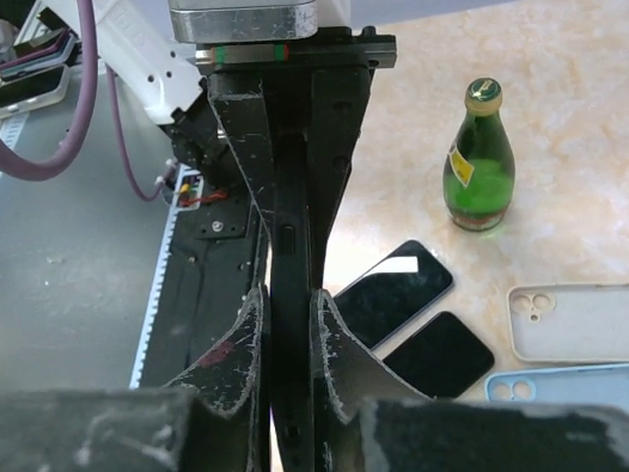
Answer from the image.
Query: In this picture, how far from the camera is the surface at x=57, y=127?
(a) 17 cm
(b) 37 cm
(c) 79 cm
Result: c
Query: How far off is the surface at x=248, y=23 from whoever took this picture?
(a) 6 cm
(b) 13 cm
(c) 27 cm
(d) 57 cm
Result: b
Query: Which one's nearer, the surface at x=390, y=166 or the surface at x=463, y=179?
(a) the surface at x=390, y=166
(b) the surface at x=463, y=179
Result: b
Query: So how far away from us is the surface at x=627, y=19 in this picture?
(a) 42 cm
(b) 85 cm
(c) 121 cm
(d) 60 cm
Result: d
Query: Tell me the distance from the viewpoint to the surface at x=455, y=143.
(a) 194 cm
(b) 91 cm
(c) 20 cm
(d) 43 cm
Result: d
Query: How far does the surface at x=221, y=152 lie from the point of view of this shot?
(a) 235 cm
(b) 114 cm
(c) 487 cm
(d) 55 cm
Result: d
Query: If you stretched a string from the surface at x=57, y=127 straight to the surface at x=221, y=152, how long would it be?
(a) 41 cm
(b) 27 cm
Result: a
